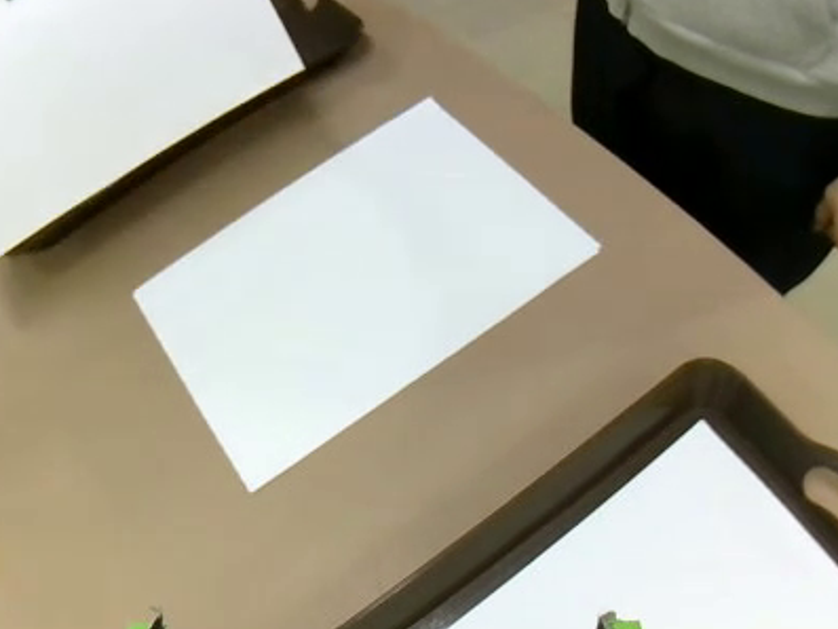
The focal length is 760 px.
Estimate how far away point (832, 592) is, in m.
0.387
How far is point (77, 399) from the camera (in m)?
0.557
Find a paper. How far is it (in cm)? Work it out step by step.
Position in the image: (397, 252)
Edges: (191, 393), (514, 171)
Size in the image = √((514 − 191)² + (393 − 171)²) = 392 px
Real size ≈ 29.7 cm
Depth = focal length × real size / size in the image = 760 × 29.7 / 392 = 57.6 cm
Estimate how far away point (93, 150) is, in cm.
51.4
